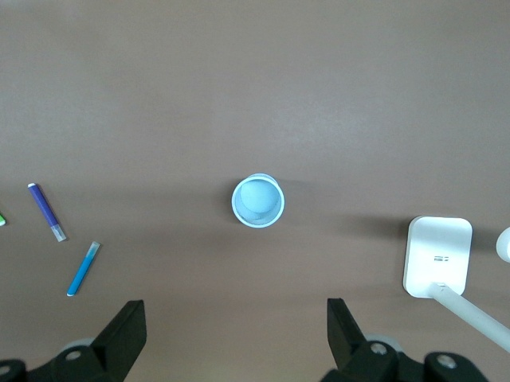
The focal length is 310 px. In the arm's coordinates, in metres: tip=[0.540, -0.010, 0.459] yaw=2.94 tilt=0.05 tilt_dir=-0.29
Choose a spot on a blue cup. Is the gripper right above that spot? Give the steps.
Blue cup: pixel (236, 200)
Spot straight below the gripper: (261, 197)
Offset right in the image ≈ -0.044 m
Offset up in the image ≈ 0.000 m
Image right, in the arm's axes = (cos(yaw), sin(yaw)) = (cos(2.94), sin(2.94)) = (-0.980, 0.200)
Image up, in the arm's axes = (-sin(yaw), cos(yaw)) = (-0.200, -0.980)
Move = offset right · image right + offset up · image up = -0.044 · (-0.980, 0.200) + 0.000 · (-0.200, -0.980) = (0.043, -0.009) m
New position = tip + move = (0.540, -0.010) + (0.043, -0.009) = (0.583, -0.019) m
Length of the move = √(0.043² + (-0.009)²) = 0.044 m
Lined up (within 0.02 m)? 0.044 ≥ 0.02, so no
